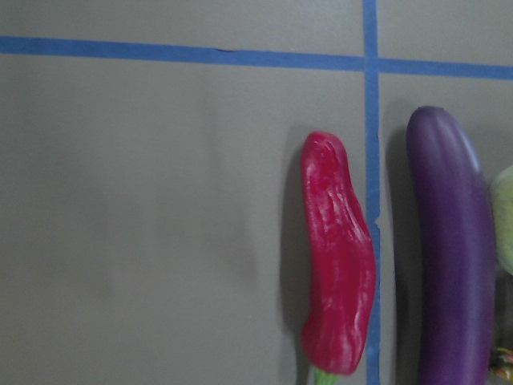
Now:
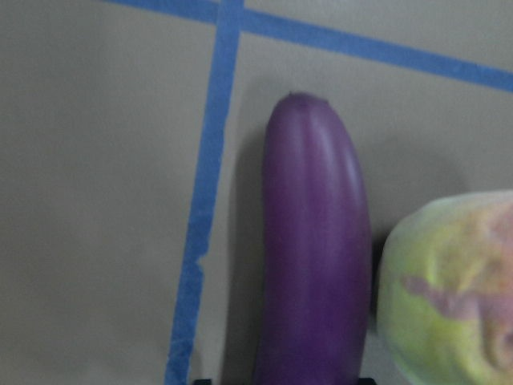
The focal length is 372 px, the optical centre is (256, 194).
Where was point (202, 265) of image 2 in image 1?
[378, 224]
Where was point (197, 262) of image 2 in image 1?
[375, 222]
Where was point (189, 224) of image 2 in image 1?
[366, 198]
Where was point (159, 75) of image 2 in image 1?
[336, 108]
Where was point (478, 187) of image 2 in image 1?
out of view
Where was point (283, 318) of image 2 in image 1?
[449, 240]
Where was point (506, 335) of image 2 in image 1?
out of view
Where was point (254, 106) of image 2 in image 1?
[393, 118]
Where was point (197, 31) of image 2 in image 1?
[354, 77]
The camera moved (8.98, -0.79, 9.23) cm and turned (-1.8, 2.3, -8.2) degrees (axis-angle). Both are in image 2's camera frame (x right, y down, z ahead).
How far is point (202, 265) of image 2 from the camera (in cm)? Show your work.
Match in image 1: (378, 224)
Lens distortion: small
With the camera's turn undone = (378, 224) rotated by (1.8, -2.3, 8.2) degrees = (357, 228)
Shift in x = 357 - 202 = 155 px
Pixels from centre = 357 - 256 = 101 px
Depth = (focal length · move right - pixels from centre · move ahead) / shift = (372 · 8.98 - 101 · 9.23) / 155 = (3340.56 - 932.23) / 155 = 2408.33 / 155 = 15.5 cm
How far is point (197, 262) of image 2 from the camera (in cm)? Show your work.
Match in image 1: (375, 222)
Lens distortion: small
With the camera's turn undone = (375, 222) rotated by (1.8, -2.3, 8.2) degrees = (354, 225)
Shift in x = 354 - 197 = 157 px
Pixels from centre = 354 - 256 = 98 px
Depth = (focal length · move right - pixels from centre · move ahead) / shift = (372 · 8.98 - 98 · 9.23) / 157 = (3340.56 - 904.54) / 157 = 2436.02 / 157 = 15.5 cm
